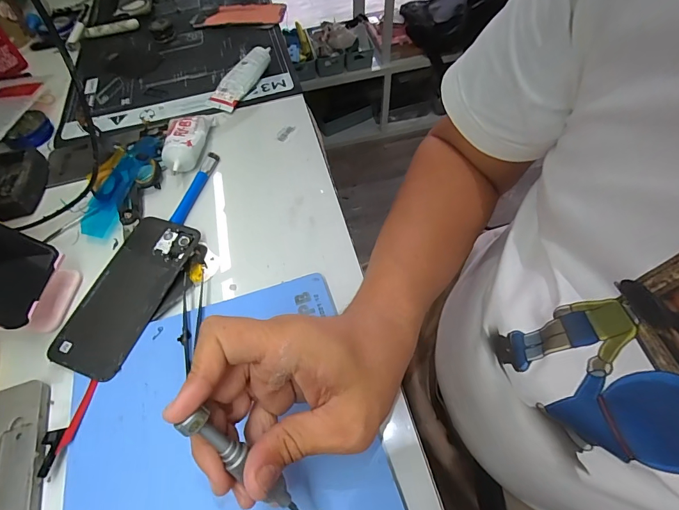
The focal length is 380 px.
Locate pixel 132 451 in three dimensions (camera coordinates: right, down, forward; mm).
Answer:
(-152, 143, 269)

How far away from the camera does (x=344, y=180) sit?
59.30 inches

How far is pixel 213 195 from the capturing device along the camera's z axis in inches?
18.28

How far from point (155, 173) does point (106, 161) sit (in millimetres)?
69

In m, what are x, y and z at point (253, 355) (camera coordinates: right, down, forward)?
(-0.045, 0.051, 0.194)

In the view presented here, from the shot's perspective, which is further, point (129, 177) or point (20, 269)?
point (129, 177)

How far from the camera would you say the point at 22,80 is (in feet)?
1.772

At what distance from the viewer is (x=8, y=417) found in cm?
27.7

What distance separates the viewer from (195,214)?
0.467 m

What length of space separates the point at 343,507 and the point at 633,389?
190 mm

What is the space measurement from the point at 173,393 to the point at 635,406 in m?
0.310

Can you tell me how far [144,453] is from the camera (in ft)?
0.880

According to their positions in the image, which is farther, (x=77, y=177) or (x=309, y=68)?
(x=309, y=68)

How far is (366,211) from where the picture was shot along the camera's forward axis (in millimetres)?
1446

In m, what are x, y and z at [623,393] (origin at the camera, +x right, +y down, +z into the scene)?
(0.168, 0.083, 0.245)

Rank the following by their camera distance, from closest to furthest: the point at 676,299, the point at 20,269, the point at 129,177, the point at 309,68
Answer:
1. the point at 676,299
2. the point at 20,269
3. the point at 129,177
4. the point at 309,68

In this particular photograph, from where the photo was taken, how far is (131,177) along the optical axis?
1.370 feet

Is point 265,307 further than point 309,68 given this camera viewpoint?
No

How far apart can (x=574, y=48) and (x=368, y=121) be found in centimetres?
149.5

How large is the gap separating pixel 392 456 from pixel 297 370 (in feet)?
0.415

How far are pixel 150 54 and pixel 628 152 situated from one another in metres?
0.664

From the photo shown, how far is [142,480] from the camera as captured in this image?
0.260 meters

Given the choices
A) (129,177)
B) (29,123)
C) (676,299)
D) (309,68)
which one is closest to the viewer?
(676,299)
